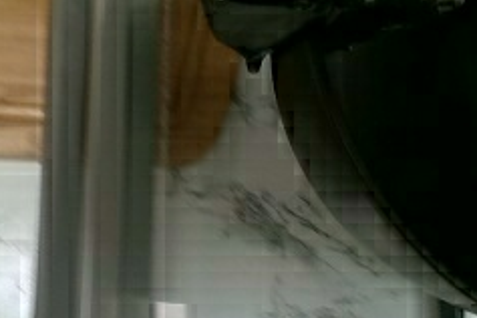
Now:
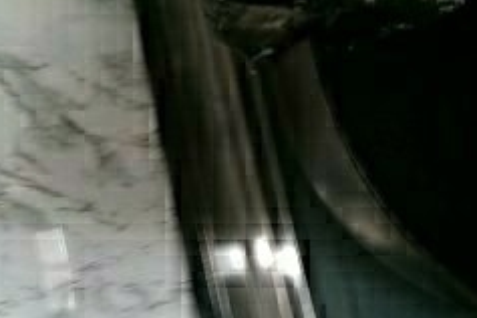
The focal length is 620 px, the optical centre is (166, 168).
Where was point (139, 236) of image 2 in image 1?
[389, 283]
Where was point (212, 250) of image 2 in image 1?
[466, 316]
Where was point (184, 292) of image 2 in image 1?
out of view
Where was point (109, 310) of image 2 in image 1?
out of view
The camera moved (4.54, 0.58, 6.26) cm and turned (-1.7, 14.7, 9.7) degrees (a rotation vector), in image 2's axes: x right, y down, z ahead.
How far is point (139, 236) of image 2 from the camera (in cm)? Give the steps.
Match in image 1: (389, 283)
Lens distortion: small
Without the rotation = (389, 283) rotated by (1.7, -14.7, -9.7) degrees = (235, 234)
Shift in x = 235 − 139 = 96 px
Pixels from centre = 235 − 166 = 69 px
Depth = (focal length × move right − pixels from centre × move ahead) / shift = (620 × 4.54 − 69 × 6.26) / 96 = (2814.8 − 431.94) / 96 = 2382.86 / 96 = 24.8 cm
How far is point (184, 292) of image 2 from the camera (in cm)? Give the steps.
Match in image 1: out of view, so can't triangulate
Depth ≈ 25.6 cm
